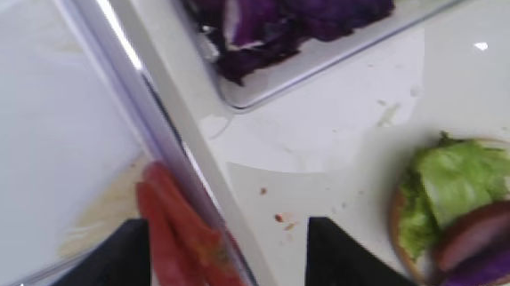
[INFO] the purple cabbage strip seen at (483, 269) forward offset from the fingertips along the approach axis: 8.7 cm
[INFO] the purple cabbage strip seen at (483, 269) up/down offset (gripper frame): down: 7.3 cm
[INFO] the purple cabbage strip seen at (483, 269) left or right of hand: right
